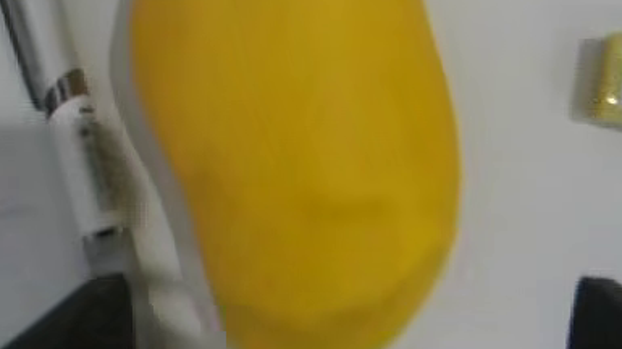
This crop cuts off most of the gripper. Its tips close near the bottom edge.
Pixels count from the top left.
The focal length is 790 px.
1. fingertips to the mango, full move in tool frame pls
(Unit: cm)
Move the gripper 1.0 cm left, 2.4 cm up and 4.5 cm forward.
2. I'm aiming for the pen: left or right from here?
Easy: left.
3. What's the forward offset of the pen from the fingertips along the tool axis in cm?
7.5 cm forward.
